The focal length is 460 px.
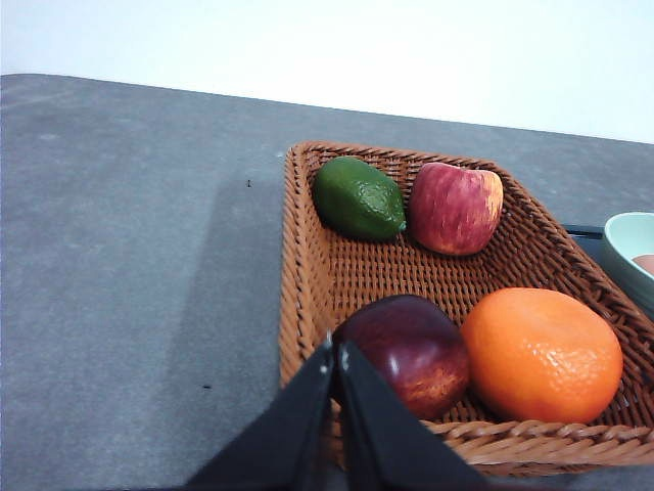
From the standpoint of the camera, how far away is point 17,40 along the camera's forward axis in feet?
2.038

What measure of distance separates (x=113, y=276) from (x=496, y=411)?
252 millimetres

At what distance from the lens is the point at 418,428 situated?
0.083 meters

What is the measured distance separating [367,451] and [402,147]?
567 mm

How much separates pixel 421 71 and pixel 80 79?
491 mm

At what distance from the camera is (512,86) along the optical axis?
72.9 centimetres

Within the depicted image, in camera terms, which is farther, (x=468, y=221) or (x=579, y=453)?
(x=468, y=221)

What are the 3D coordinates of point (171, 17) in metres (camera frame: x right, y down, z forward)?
(-0.227, -0.305, 0.627)

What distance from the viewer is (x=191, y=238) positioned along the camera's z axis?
0.365 metres

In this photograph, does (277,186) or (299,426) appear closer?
(299,426)

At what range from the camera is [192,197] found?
0.420m

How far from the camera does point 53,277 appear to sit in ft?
1.001

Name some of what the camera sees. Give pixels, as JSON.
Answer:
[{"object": "pinkish egg", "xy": [644, 263]}]

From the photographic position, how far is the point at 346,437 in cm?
10.2

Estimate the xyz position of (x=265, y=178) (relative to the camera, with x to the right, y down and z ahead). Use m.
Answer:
(-0.077, -0.068, 0.475)

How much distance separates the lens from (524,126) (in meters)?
0.770

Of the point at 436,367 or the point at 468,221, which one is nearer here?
the point at 436,367

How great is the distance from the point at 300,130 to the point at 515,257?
358mm
